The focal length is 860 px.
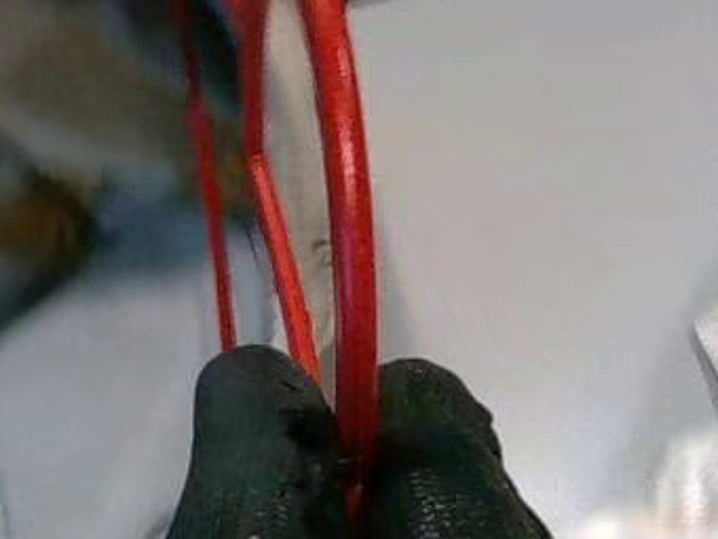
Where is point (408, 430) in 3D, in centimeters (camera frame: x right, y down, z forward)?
(0.4, 1.4, 7.6)

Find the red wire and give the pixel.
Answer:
[338, 191]

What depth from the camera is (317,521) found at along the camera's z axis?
0.213 feet

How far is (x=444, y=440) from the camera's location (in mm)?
75

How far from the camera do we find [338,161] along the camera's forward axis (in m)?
0.078

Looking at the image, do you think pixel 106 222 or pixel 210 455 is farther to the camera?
pixel 106 222

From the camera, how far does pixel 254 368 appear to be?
8.5 cm

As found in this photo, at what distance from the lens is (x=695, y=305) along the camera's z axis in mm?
326

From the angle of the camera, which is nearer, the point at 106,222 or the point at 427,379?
the point at 427,379

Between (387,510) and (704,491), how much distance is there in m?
0.221

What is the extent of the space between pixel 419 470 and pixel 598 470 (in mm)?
234

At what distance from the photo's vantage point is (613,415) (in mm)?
304

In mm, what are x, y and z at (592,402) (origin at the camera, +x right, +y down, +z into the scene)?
(82, 47, 311)

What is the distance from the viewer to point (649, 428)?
294mm

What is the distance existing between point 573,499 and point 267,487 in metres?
0.236

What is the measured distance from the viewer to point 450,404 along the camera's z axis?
81mm
